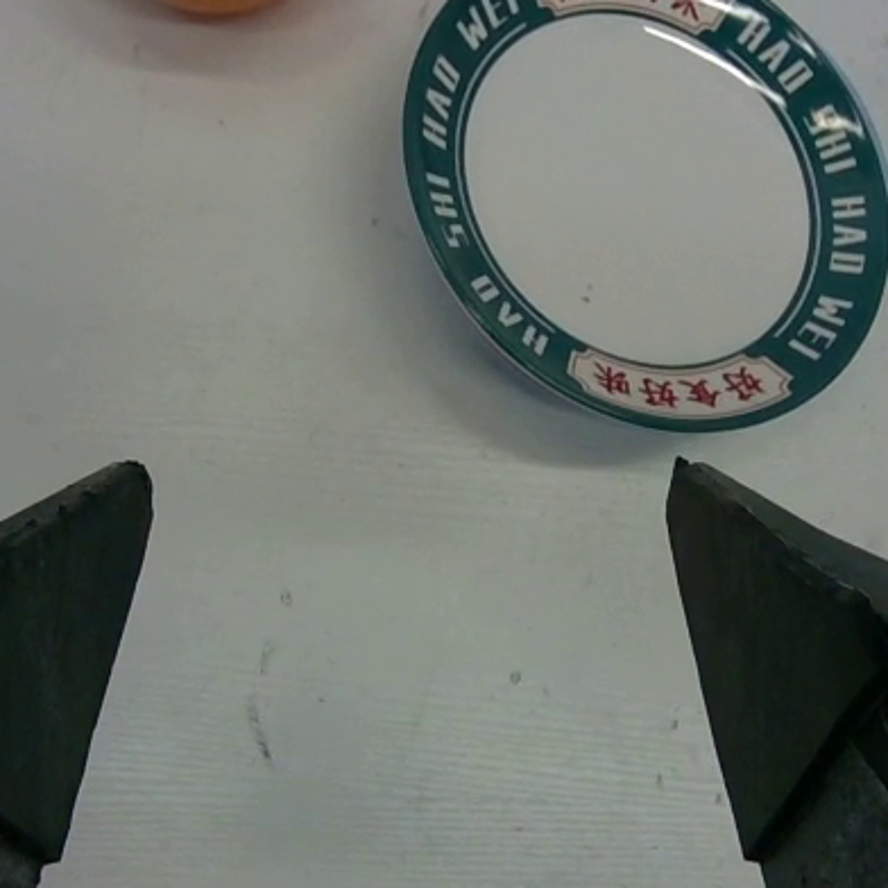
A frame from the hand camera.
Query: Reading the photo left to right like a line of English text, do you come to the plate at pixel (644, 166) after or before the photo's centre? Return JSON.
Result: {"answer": "after"}
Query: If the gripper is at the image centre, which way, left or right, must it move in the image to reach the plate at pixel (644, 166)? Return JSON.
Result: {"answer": "right"}
